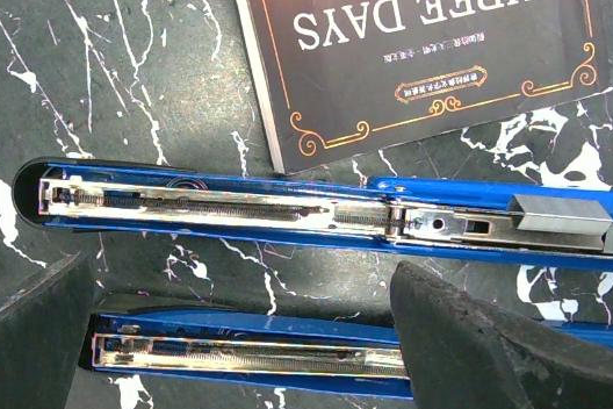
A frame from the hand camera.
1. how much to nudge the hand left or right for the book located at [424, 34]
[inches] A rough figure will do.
right by 3
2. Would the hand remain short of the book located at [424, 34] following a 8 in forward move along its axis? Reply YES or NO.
NO
